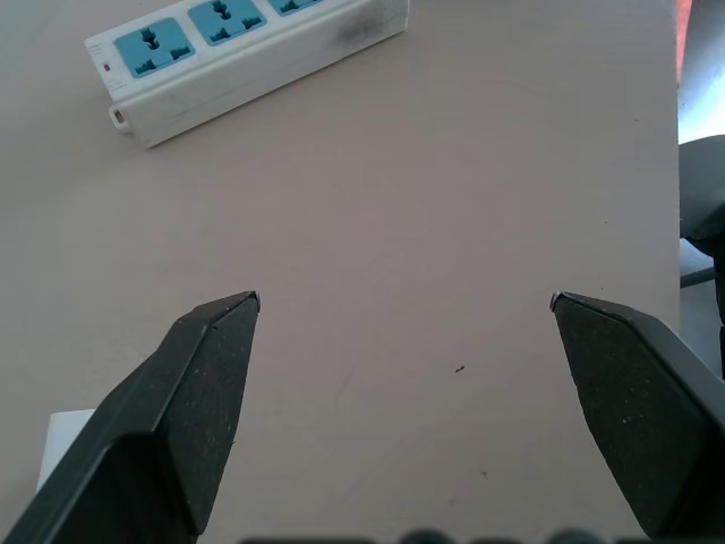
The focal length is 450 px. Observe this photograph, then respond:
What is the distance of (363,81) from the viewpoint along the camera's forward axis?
266mm

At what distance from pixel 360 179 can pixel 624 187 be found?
0.455ft

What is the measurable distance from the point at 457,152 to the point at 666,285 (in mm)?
121

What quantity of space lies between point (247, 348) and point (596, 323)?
7.0cm

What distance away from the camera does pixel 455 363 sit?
191 mm

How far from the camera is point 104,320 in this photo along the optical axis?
20.9 cm

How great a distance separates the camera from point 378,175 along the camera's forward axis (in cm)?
23.7

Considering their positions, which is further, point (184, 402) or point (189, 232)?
point (189, 232)

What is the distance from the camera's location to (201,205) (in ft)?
0.771

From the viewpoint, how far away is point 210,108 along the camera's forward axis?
0.813ft

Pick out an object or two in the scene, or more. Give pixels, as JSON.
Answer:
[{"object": "charger", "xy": [62, 443]}]

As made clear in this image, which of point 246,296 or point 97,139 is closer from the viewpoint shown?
point 246,296

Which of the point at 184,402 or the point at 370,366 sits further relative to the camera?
the point at 370,366

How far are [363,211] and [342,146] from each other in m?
0.044

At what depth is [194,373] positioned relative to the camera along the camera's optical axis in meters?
0.067

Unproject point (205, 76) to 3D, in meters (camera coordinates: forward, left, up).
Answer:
(0.231, 0.082, 0.103)

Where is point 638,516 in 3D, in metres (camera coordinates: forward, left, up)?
(0.072, -0.045, -0.040)

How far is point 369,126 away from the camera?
25.2 cm
